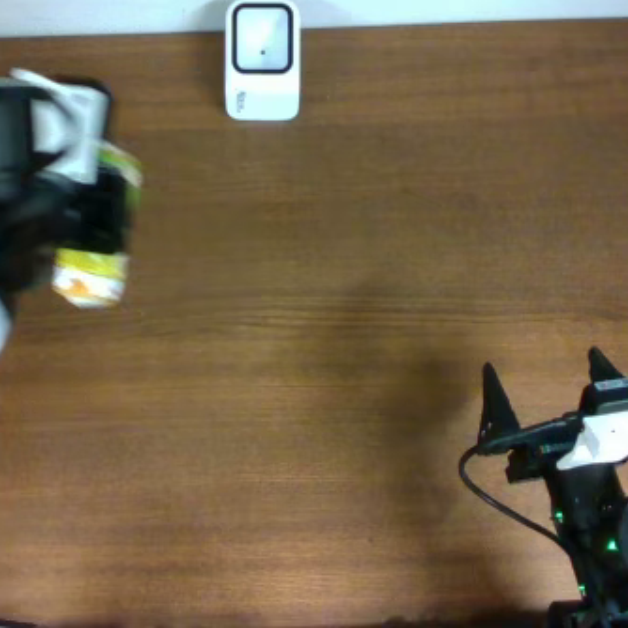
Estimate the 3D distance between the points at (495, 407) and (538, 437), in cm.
4.2
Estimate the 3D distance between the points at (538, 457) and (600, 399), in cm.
11.7
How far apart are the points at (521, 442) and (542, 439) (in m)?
0.02
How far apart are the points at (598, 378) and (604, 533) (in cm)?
18.1
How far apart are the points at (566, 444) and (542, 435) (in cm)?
2.0
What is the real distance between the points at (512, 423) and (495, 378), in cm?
5.2
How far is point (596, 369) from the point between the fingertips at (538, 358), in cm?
5.3
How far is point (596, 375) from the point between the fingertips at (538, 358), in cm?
5.4
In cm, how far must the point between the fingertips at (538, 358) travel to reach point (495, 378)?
5.5
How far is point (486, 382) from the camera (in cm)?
76.3
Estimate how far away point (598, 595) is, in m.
0.67
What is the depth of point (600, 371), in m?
0.76
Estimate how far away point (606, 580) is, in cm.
65.7
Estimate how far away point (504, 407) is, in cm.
72.0
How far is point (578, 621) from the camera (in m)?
0.65
